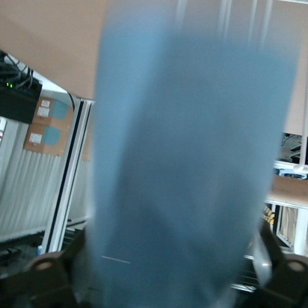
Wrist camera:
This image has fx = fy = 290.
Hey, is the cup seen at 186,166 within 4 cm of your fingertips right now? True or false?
False

